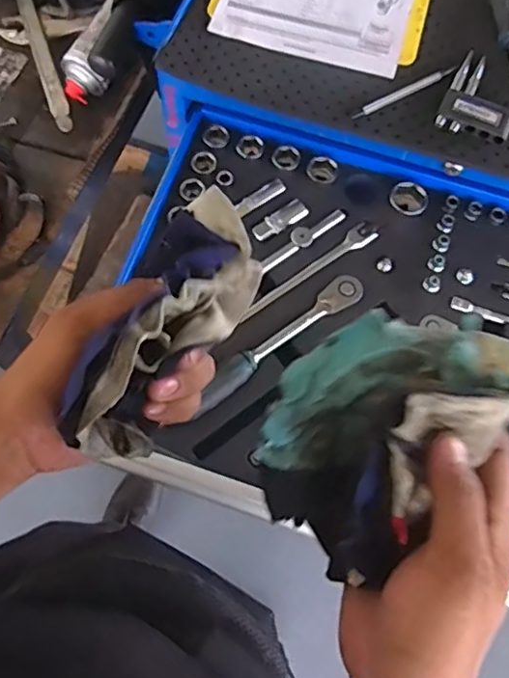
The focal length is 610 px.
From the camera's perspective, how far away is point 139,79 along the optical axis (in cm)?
74.9

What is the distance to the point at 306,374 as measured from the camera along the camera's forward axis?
0.33 m

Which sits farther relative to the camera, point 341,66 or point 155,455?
point 341,66

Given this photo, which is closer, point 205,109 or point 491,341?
point 491,341

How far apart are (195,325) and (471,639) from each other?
0.632 feet

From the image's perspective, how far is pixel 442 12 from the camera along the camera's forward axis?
26.01 inches

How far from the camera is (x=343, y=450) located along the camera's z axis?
0.33 metres

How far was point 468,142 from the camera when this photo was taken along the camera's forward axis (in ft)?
1.99

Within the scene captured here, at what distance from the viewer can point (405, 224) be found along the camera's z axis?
668 mm

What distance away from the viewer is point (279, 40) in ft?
2.11

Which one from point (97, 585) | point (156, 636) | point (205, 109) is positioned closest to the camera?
point (156, 636)

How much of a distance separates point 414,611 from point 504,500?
7.7 centimetres

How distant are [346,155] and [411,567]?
49.3cm

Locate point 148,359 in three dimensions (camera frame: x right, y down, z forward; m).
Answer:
(-0.055, 0.010, 0.319)

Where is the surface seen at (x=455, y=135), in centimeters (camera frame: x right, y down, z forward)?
(20.5, -20.8, 60.6)

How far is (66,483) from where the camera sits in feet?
4.28

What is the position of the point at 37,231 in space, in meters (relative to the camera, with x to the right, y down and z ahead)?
(-0.263, -0.130, 0.724)

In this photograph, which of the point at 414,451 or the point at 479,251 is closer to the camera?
the point at 414,451

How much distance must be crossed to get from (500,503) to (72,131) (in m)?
0.67

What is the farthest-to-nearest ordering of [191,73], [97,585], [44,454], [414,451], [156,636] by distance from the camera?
[191,73] > [97,585] > [156,636] > [44,454] > [414,451]

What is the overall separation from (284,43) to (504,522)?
539 millimetres

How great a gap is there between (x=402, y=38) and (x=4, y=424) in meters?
0.57

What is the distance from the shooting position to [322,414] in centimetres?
32.6
